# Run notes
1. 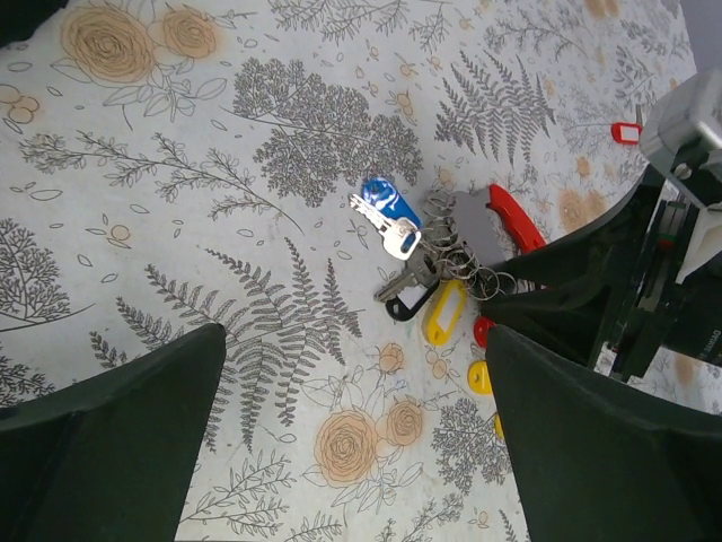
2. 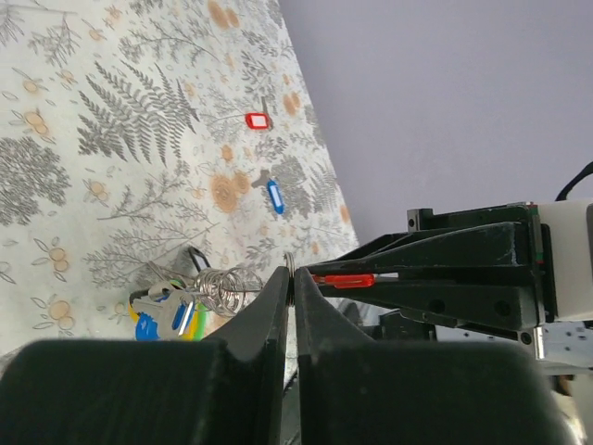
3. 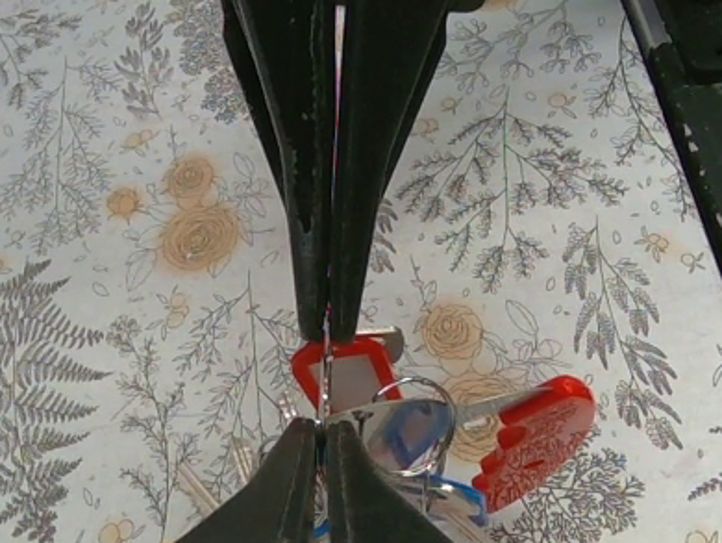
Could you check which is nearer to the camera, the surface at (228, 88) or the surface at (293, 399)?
The surface at (293, 399) is the nearer one.
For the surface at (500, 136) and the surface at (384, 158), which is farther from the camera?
The surface at (500, 136) is the more distant one.
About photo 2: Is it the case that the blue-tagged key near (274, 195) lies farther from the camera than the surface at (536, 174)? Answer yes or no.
No
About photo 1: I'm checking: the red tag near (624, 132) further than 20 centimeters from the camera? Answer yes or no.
Yes
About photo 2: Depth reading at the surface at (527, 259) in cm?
That's 18 centimeters.
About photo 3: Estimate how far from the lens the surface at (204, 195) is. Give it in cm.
Maybe 39 centimeters.
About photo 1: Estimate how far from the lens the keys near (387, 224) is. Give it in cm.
That's 28 centimeters.
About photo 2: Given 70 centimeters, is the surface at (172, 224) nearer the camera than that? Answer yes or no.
Yes
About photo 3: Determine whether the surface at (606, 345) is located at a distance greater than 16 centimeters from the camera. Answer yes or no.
Yes
